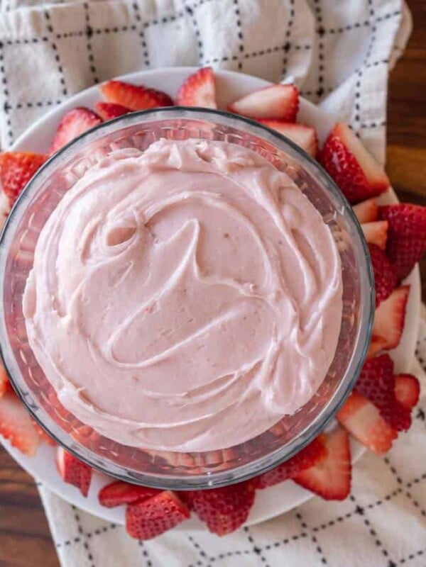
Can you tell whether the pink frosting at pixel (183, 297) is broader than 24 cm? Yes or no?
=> No
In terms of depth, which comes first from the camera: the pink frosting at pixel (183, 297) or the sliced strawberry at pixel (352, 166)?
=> pink frosting
